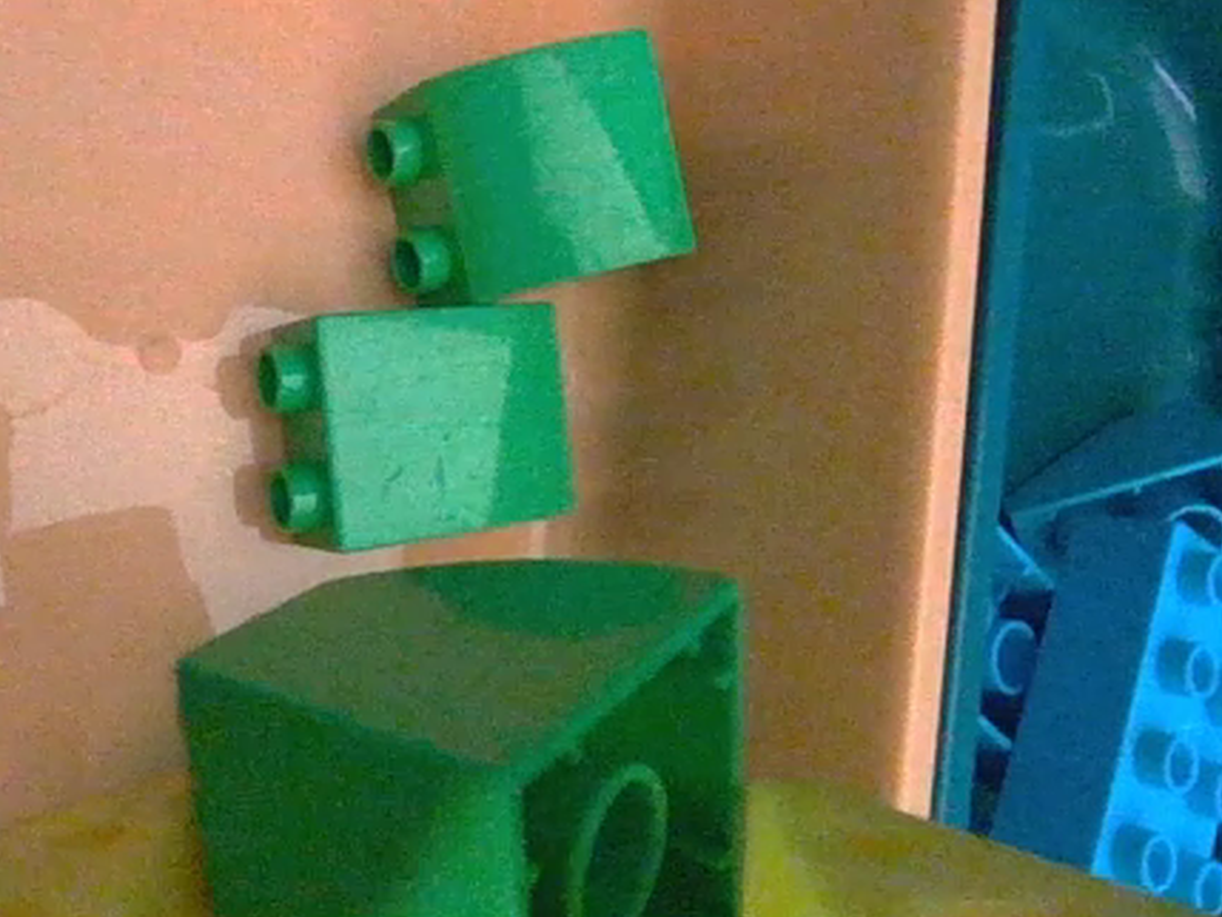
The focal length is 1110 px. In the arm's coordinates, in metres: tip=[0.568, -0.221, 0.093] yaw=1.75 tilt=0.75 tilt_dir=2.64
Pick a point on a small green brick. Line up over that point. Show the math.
Small green brick: pixel (423, 417)
Spot straight below the gripper: (479, 835)
Error right in the picture ≈ 0.022 m (measured parallel to the ground, though from here the point appears left of the landing spot)
Error up in the picture ≈ 0.042 m
Picture right, in the arm's axes = (cos(yaw), sin(yaw)) = (cos(1.75), sin(1.75)) = (-0.178, 0.984)
Picture up, in the arm's axes = (-sin(yaw), cos(yaw)) = (-0.984, -0.178)
Move = error right * picture right + error up * picture up = 0.022 * (-0.178, 0.984) + 0.042 * (-0.984, -0.178) = (-0.045, 0.014) m
Goal = tip + move = (0.568, -0.221) + (-0.045, 0.014) = (0.523, -0.207) m
Distance to move = sqrt((-0.045)^2 + 0.014^2) = 0.047 m
Already lined up (within 0.02 m)? 0.047 >= 0.02, so no
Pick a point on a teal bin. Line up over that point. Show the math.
Teal bin: pixel (1183, 172)
Spot straight below the gripper: (479, 835)
Error right in the picture ≈ 0.226 m
Error up in the picture ≈ 0.112 m
Picture right, in the arm's axes = (cos(yaw), sin(yaw)) = (cos(1.75), sin(1.75)) = (-0.178, 0.984)
Picture up, in the arm's axes = (-sin(yaw), cos(yaw)) = (-0.984, -0.178)
Move = error right * picture right + error up * picture up = 0.226 * (-0.178, 0.984) + 0.112 * (-0.984, -0.178) = (-0.150, 0.202) m
Goal = tip + move = (0.568, -0.221) + (-0.150, 0.202) = (0.418, -0.019) m
Distance to move = sqrt((-0.150)^2 + 0.202^2) = 0.252 m
Already lined up (within 0.02 m)? 0.252 >= 0.02, so no
